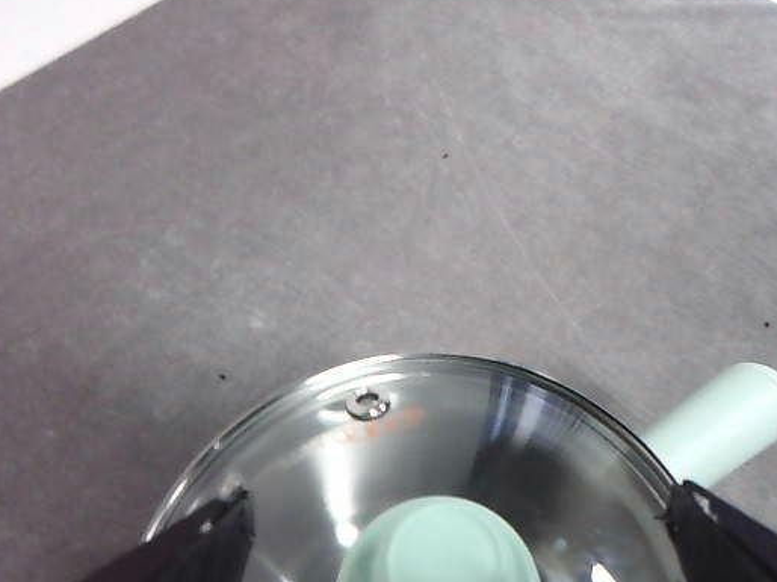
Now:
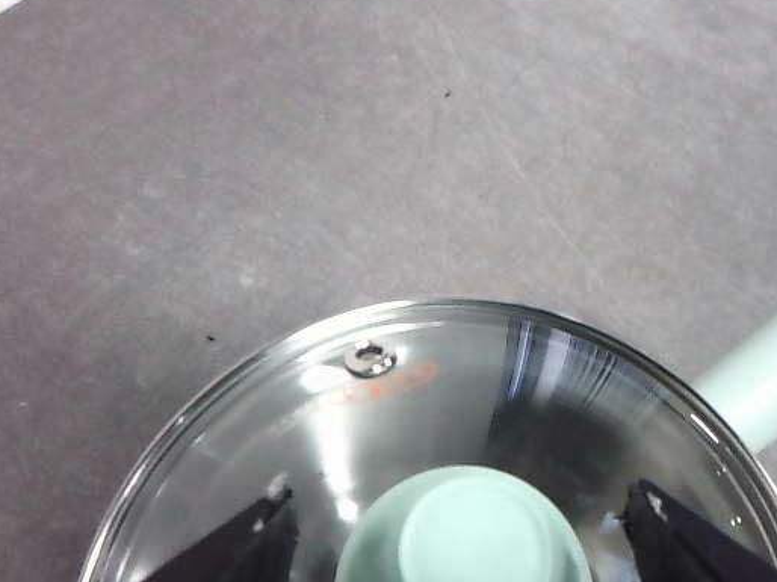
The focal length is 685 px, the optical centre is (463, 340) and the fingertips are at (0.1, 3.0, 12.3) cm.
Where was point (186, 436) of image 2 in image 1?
[213, 466]
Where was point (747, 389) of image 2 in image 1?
[694, 438]
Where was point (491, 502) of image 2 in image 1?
[459, 524]
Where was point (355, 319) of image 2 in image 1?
[357, 369]
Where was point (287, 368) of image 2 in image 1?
[297, 410]
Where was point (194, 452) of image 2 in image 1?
[219, 480]
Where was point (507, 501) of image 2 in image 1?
[472, 524]
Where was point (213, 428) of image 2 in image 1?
[234, 460]
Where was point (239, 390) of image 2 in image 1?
[257, 428]
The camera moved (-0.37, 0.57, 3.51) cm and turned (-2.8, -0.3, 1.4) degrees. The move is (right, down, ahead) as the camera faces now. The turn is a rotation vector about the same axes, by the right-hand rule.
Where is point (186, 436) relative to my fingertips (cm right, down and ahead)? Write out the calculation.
Match in image 1: (213, 466)
Lens distortion: small
Corrected for the turn = (213, 466) rotated by (2.8, 0.3, -1.4) degrees = (222, 437)
Shift in x = 222 - 186 = 36 px
Pixels from centre = 222 - 463 = -241 px
Depth = (focal length × move right - pixels from centre × move ahead) / shift = (685 × (-0.37) - (-241) × 3.51) / 36 = (-253.45 - (-845.91)) / 36 = 592.46 / 36 = 16.5 cm
Right of the camera = (x - centre x) × depth / focal length = (186 - 463) × 16.5 / 685 = -6.7 cm
Down from the camera = (y - centre y) × depth / focal length = (436 - 340) × 16.5 / 685 = 2.3 cm
From the fingertips = (right, down, depth) - fingertips = (-6.7, 2.3, 16.5) - (0.1, 3.0, 12.3) = (-6.8, -0.7, 4.2) cm
Between the fingers? no
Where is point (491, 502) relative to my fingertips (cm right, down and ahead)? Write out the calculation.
Match in image 1: (459, 524)
Lens distortion: small
Corrected for the turn = (459, 524) rotated by (2.8, 0.3, -1.4) degrees = (467, 489)
Shift in x = 467 - 491 = -24 px
Pixels from centre = 467 - 463 = 4 px
Depth = (focal length × move right - pixels from centre × move ahead) / shift = (685 × (-0.37) - 4 × 3.51) / (-24) = (-253.45 - 14.04) / (-24) = -267.49 / (-24) = 11.1 cm
Right of the camera = (x - centre x) × depth / focal length = (491 - 463) × 11.1 / 685 = 0.5 cm
Down from the camera = (y - centre y) × depth / focal length = (502 - 340) × 11.1 / 685 = 2.6 cm
From the fingertips = (right, down, depth) - fingertips = (0.5, 2.6, 11.1) - (0.1, 3.0, 12.3) = (0.4, -0.4, -1.2) cm
Between the fingers? yes
